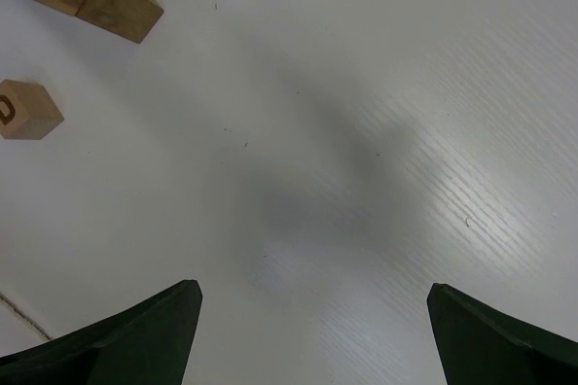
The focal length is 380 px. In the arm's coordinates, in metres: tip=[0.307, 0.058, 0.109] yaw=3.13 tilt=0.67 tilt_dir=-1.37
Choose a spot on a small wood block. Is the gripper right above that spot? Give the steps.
Small wood block: pixel (29, 112)
Where the gripper would land: (343, 233)
Offset right in the image ≈ -0.215 m
Offset up in the image ≈ 0.087 m
Image right, in the arm's axes = (cos(yaw), sin(yaw)) = (cos(3.13), sin(3.13)) = (-1.000, 0.012)
Image up, in the arm's axes = (-sin(yaw), cos(yaw)) = (-0.012, -1.000)
Move = offset right * image right + offset up * image up = -0.215 * (-1.000, 0.012) + 0.087 * (-0.012, -1.000) = (0.214, -0.090) m
Goal = tip + move = (0.307, 0.058) + (0.214, -0.090) = (0.521, -0.032) m
Length of the move = sqrt(0.214^2 + (-0.090)^2) = 0.232 m
Lined up (within 0.02 m)? 0.232 >= 0.02, so no
